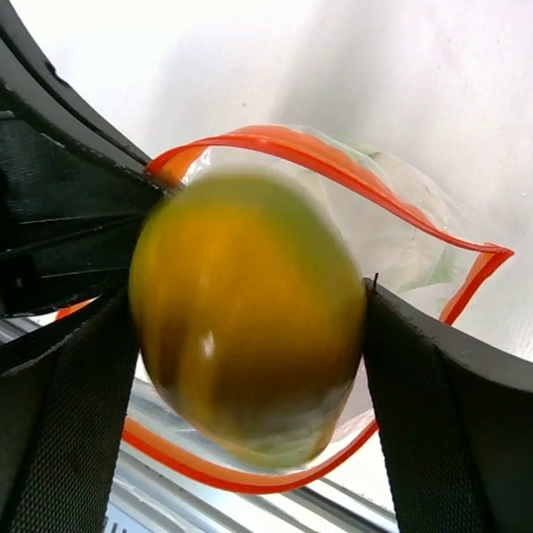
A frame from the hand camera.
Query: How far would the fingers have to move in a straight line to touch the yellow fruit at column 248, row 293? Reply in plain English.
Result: The distance from the fingertips to the yellow fruit at column 248, row 293 is 3.5 centimetres.
